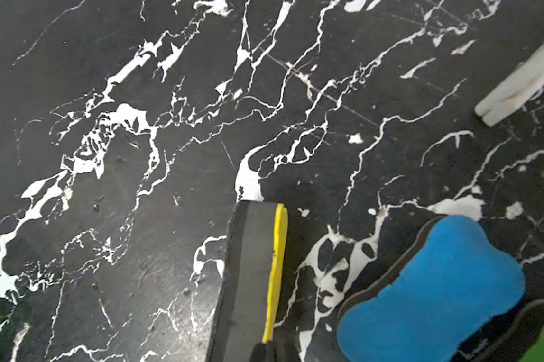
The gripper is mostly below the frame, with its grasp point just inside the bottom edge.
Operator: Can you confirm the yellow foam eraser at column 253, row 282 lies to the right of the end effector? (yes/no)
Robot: no
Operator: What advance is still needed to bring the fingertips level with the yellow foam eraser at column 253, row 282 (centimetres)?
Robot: 4.5 cm
